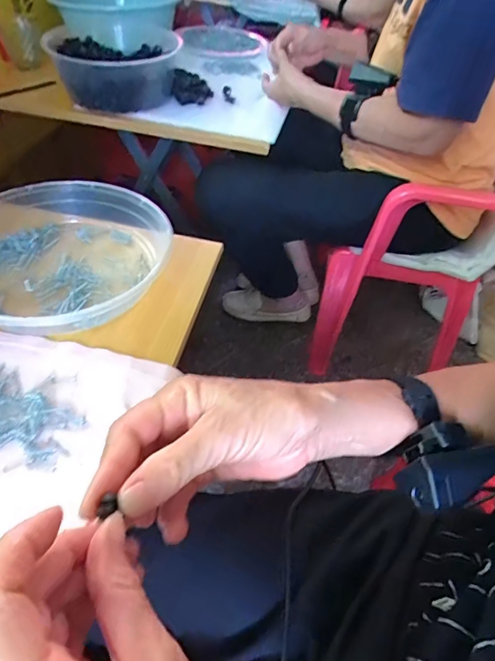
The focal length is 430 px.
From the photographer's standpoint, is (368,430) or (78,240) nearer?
(368,430)

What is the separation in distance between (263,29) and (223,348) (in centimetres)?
102.7

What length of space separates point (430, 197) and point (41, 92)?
2.463 feet

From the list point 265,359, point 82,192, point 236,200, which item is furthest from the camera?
point 265,359

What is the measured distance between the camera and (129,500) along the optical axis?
0.20 m

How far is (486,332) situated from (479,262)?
35.5 centimetres

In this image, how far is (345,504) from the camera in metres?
0.38

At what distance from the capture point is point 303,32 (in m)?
0.74

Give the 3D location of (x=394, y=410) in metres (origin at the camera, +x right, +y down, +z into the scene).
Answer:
(0.096, 0.052, 0.280)

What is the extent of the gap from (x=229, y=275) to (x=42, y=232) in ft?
2.32

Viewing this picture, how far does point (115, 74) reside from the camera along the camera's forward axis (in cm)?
67.1

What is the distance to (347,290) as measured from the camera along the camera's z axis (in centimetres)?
91.1

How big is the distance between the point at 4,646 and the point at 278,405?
0.15 metres

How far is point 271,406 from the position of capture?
235 mm

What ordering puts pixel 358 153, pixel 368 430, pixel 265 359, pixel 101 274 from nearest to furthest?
pixel 368 430 → pixel 101 274 → pixel 358 153 → pixel 265 359

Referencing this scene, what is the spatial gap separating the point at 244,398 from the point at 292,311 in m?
0.85

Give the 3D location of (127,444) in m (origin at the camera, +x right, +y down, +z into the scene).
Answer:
(-0.060, 0.057, 0.214)

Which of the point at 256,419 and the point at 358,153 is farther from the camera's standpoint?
the point at 358,153

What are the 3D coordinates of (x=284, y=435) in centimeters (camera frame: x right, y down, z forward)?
(2.0, 5.7, 23.5)

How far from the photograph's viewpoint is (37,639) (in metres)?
0.12

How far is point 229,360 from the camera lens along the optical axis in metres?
1.07

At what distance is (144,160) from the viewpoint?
96.9 cm
